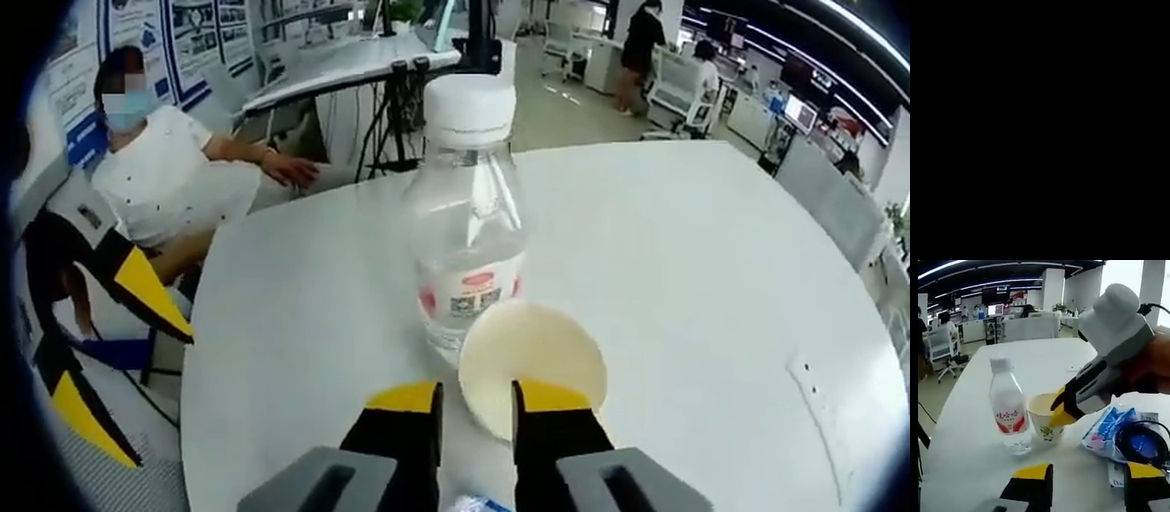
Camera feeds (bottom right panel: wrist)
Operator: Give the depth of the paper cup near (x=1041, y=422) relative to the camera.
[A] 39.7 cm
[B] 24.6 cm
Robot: B
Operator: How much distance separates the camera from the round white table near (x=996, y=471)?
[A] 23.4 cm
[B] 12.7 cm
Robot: A
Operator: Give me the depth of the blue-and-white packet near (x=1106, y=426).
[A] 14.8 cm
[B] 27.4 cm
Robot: B
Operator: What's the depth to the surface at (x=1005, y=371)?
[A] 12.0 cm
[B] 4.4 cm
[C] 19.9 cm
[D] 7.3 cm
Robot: C
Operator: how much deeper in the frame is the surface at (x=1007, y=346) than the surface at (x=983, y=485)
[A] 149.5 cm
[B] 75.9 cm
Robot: B
